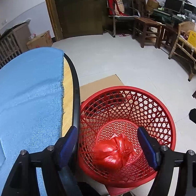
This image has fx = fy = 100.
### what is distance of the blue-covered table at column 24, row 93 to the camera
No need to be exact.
~9 in

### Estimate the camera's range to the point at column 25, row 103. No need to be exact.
~8 in

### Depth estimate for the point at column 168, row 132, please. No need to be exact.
~8 in

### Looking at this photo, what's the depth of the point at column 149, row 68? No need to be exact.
~45 in

